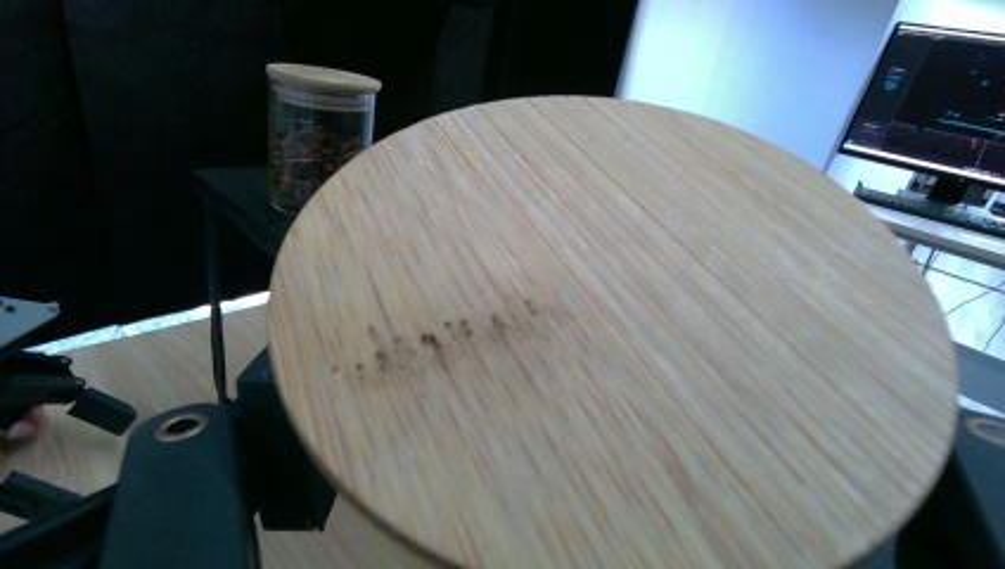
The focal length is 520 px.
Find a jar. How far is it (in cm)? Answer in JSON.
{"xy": [323, 100], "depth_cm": 29.9}
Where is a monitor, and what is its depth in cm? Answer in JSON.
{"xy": [925, 126], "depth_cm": 142.1}
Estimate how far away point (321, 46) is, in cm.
126.1
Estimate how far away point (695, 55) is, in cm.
160.8
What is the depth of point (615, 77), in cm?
166.1
